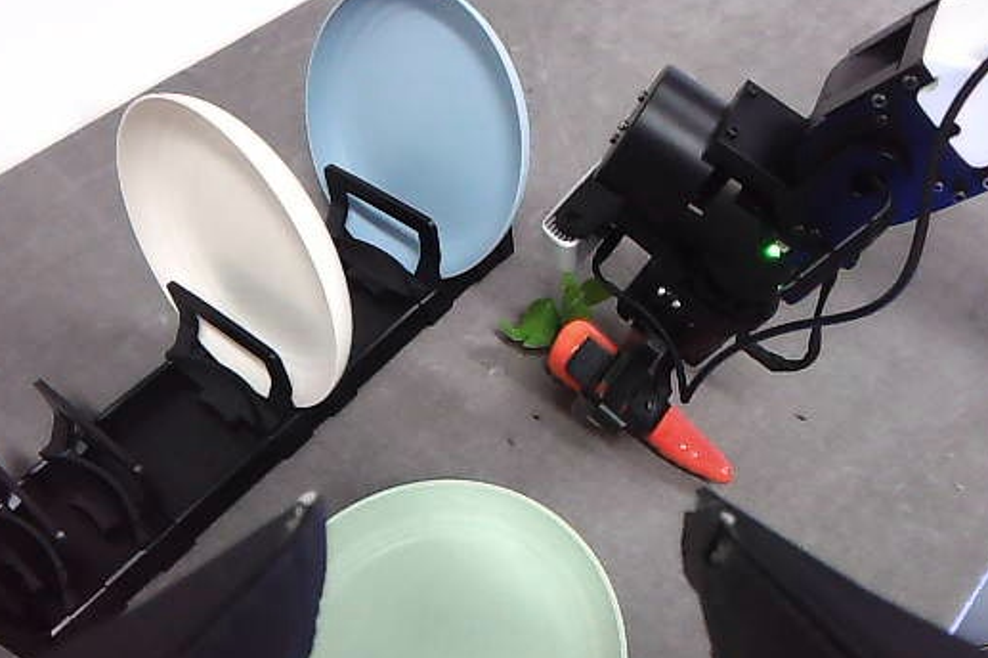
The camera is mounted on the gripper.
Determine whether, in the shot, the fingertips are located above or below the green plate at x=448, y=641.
The fingertips appear above the green plate at x=448, y=641 in the shot.
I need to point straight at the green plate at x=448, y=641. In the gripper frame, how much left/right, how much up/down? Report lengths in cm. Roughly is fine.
Go 3cm left and 25cm down.
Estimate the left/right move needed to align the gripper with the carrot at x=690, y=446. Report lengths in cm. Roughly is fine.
It comes to 11cm right.
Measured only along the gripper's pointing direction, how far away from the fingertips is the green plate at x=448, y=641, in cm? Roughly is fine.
About 27cm along the axis.
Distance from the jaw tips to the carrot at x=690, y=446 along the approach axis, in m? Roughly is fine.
The carrot at x=690, y=446: 0.35m.
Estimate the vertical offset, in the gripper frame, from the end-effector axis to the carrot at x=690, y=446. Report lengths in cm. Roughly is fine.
Go 17cm down.
